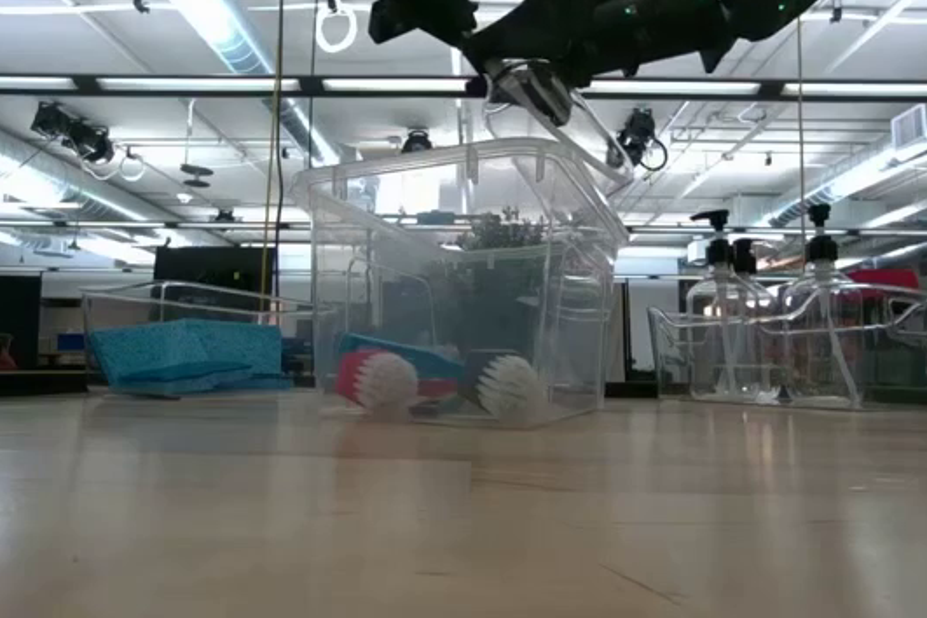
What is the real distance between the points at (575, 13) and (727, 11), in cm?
17.4
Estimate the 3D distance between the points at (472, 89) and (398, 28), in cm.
11.8
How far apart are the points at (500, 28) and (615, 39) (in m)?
0.09
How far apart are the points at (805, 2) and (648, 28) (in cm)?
13.5
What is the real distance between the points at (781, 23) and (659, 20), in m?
0.11
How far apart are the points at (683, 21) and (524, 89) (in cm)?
13.8
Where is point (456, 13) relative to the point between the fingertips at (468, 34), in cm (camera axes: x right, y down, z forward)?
-1.0, -0.8, -1.9
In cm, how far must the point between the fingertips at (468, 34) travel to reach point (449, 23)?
2.3
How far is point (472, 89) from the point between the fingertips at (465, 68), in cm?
2.7
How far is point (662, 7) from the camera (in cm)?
45.1
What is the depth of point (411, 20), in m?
0.49
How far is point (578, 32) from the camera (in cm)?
41.3
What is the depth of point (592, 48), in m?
0.45
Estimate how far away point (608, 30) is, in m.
0.45
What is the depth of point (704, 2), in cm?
45.1
